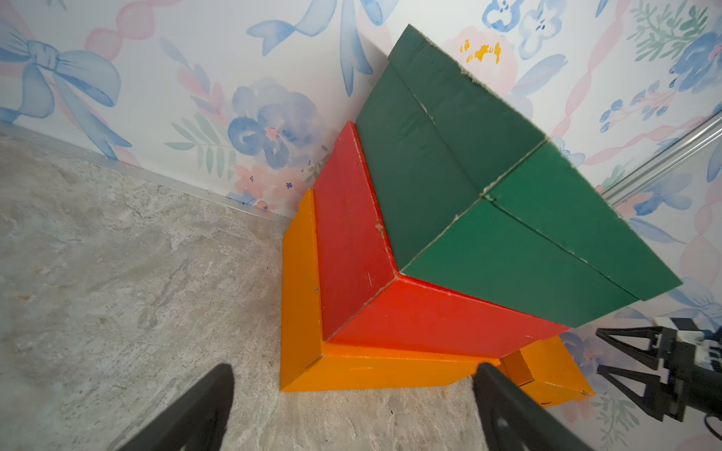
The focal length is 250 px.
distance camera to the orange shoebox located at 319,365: 261mm.
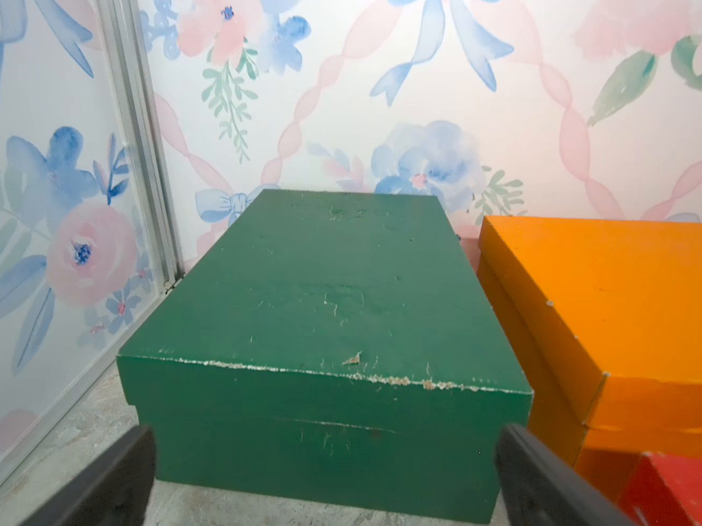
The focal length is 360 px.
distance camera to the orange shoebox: 240mm.
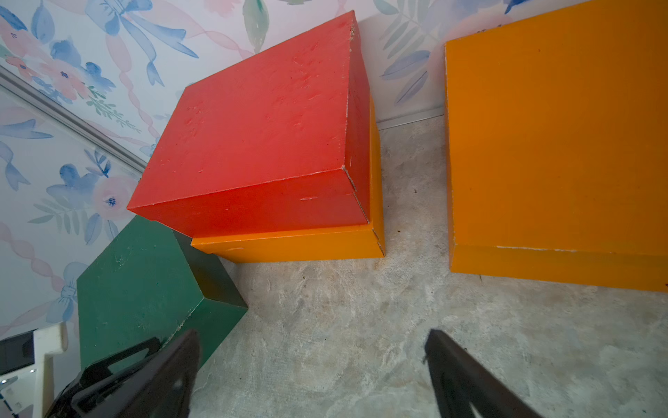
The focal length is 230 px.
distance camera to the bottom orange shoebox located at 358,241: 344mm.
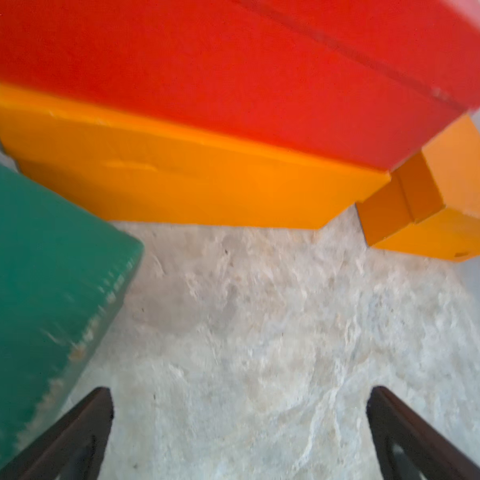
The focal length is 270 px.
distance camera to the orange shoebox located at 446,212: 337mm.
